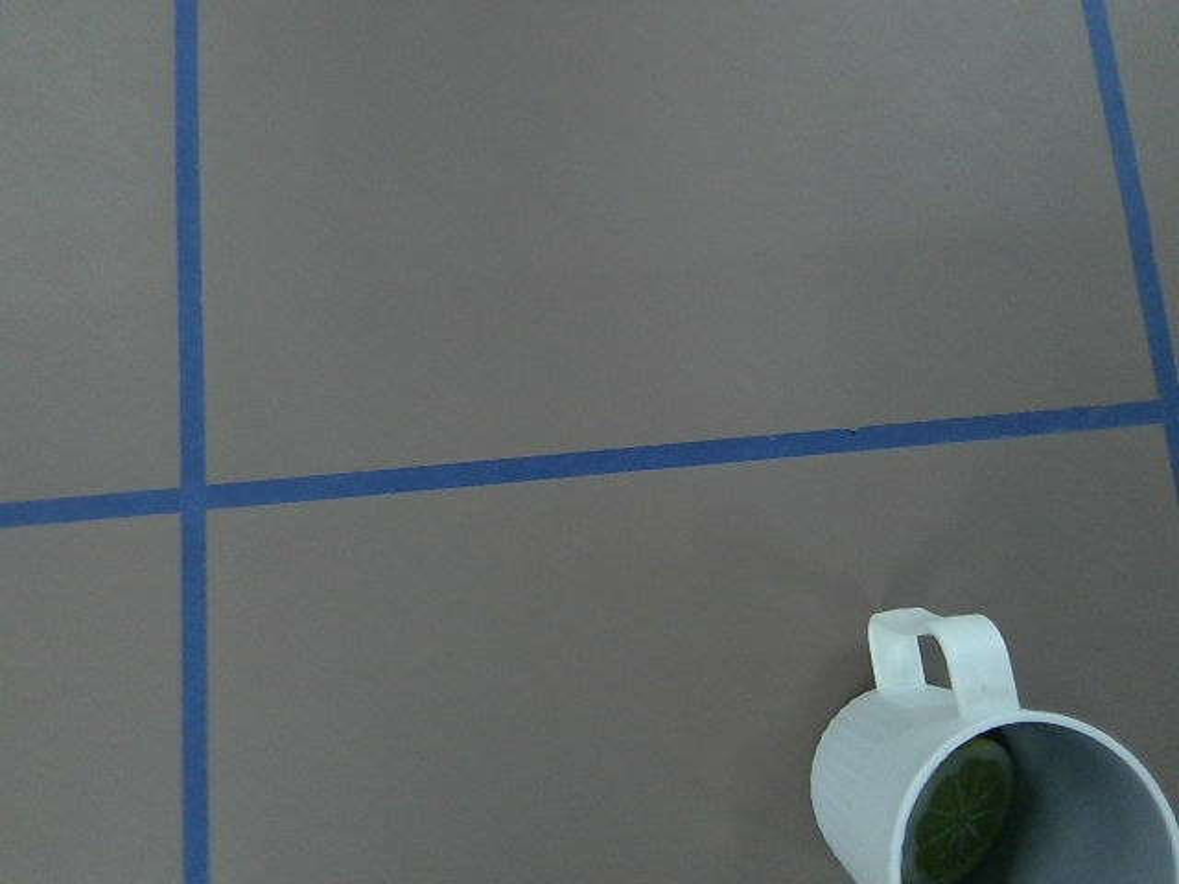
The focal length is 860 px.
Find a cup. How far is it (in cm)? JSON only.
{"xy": [1091, 818], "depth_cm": 28.4}
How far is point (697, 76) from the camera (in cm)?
37.3
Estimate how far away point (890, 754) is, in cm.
27.1
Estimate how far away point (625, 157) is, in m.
0.367
